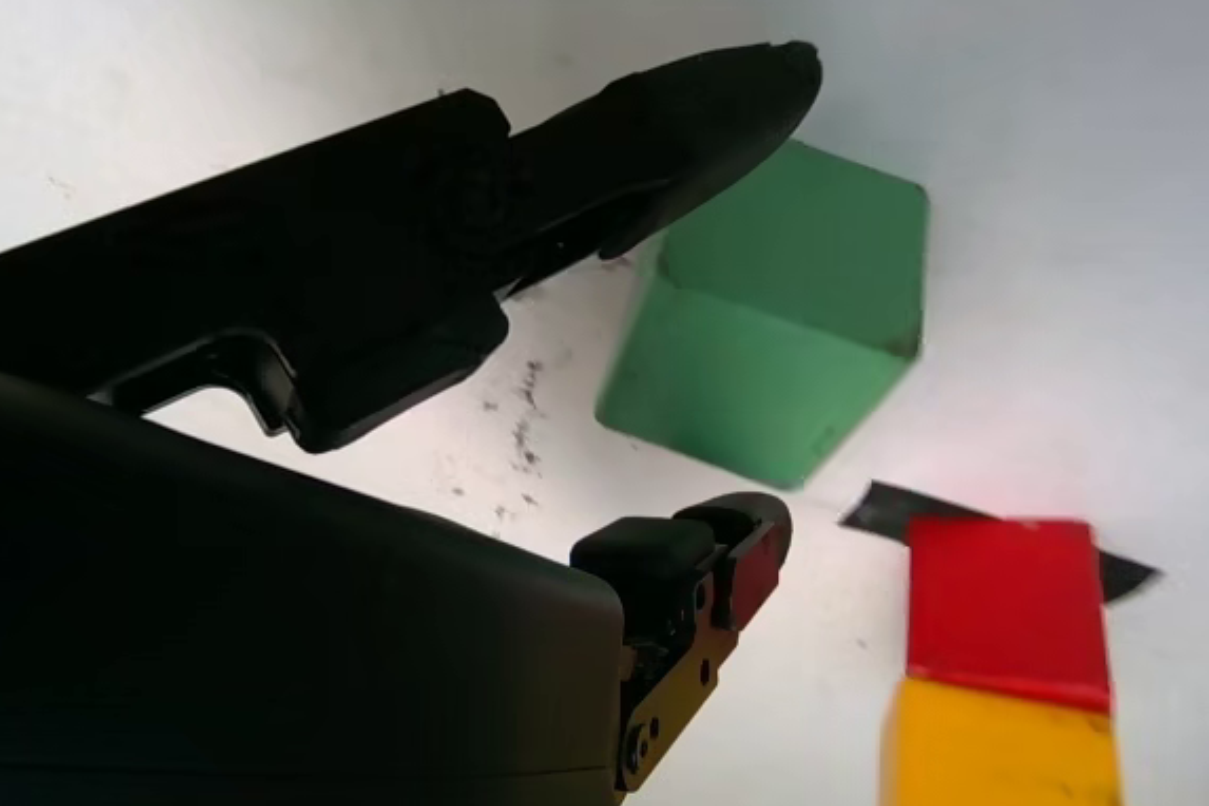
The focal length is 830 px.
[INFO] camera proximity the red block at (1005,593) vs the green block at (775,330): green block
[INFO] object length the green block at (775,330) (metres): 0.07
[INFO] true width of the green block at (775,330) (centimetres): 5
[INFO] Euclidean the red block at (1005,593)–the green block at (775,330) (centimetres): 14
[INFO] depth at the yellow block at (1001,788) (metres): 0.20
